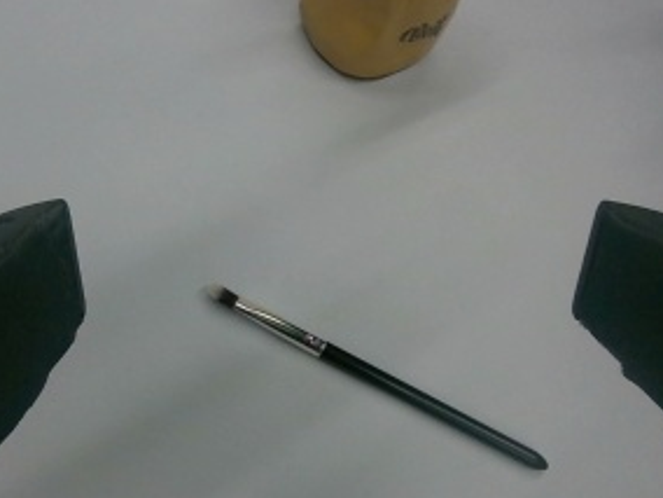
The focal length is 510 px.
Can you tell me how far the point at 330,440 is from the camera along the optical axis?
201mm

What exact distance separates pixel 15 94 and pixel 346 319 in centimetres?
18.9

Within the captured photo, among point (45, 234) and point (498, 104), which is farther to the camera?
point (498, 104)

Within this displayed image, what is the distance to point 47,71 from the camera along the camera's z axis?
0.239 metres

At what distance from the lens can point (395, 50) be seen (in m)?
0.269

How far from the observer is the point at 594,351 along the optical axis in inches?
9.93

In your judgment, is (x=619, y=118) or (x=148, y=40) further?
(x=619, y=118)

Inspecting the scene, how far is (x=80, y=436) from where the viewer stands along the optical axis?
178mm

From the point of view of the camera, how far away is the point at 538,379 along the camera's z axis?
0.779 ft

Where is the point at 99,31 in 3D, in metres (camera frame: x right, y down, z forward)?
(-0.123, -0.115, 0.257)

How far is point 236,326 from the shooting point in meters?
0.211

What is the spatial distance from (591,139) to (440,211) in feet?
0.412

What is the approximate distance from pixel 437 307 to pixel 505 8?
0.236 m

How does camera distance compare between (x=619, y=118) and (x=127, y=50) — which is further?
(x=619, y=118)

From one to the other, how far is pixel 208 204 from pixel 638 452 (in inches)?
8.75

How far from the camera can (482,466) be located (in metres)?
0.214

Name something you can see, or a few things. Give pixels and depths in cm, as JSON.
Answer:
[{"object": "brush", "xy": [370, 372], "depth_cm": 21.4}]

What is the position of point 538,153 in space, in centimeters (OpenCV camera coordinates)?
(11.9, -5.6, 30.1)
